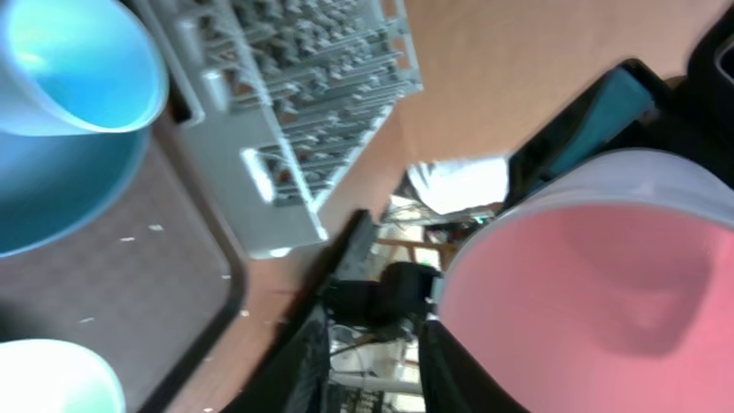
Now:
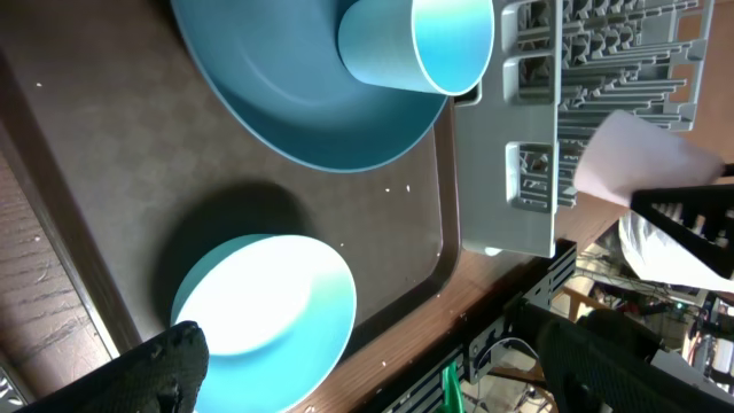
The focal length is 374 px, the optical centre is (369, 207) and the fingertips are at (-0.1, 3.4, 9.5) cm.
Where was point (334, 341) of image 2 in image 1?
out of view
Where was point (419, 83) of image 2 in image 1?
[69, 128]
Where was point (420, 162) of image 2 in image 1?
[160, 195]
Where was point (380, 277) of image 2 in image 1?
[160, 329]
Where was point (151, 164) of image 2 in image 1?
out of view
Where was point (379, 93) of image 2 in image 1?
[56, 143]
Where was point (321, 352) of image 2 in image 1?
out of view
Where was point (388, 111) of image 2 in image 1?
[78, 159]
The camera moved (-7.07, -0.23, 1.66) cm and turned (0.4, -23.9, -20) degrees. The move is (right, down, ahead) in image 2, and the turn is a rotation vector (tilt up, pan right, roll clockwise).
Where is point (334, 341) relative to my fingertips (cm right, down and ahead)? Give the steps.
Match in image 1: out of view, so can't triangulate
Estimated depth ≈ 26.4 cm
Right of the camera = (x - centre x) × depth / focal length = (334 - 369) × 26.4 / 374 = -2.5 cm
Down from the camera = (y - centre y) × depth / focal length = (341 - 207) × 26.4 / 374 = 9.5 cm
From the fingertips = (right, down, depth) - fingertips = (-2.5, 9.5, 26.4) - (-0.1, 3.4, 9.5) = (-2.4, 6.1, 16.9) cm
Between the fingers? no
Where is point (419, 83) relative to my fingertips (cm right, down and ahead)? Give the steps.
Match in image 1: (69, 128)
Lens distortion: small
Corrected for the turn = (69, 128) rotated by (-0.4, 23.9, 20) degrees = (302, 89)
Shift in x = 302 - 419 = -117 px
Pixels from centre = 302 - 369 = -67 px
Depth = (focal length × move right - pixels from centre × move ahead) / shift = (374 × (-7.07) - (-67) × 1.66) / (-117) = (-2644.18 - (-111.22)) / (-117) = -2532.96 / (-117) = 21.6 cm
Right of the camera = (x - centre x) × depth / focal length = (419 - 369) × 21.6 / 374 = 2.9 cm
Down from the camera = (y - centre y) × depth / focal length = (83 - 207) × 21.6 / 374 = -7.2 cm
From the fingertips = (right, down, depth) - fingertips = (2.9, -7.2, 21.6) - (-0.1, 3.4, 9.5) = (3.0, -10.6, 12.1) cm
Between the fingers? no
